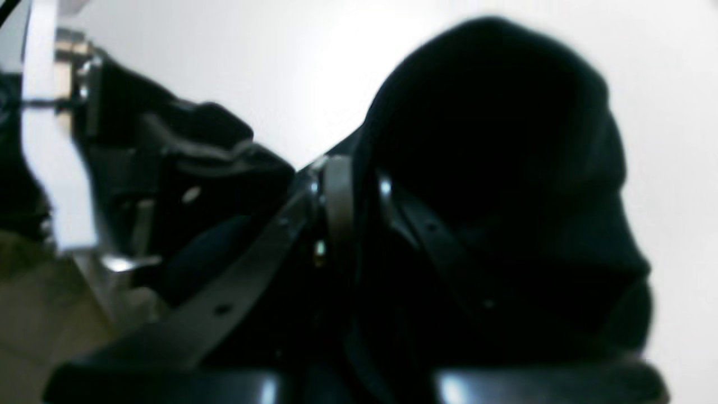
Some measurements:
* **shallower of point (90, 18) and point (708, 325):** point (708, 325)
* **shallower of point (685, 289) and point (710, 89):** point (685, 289)
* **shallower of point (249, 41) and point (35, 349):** point (249, 41)
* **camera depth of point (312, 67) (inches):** 10
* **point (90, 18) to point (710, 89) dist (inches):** 21
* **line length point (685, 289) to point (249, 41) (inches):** 15
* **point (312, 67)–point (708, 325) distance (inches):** 14
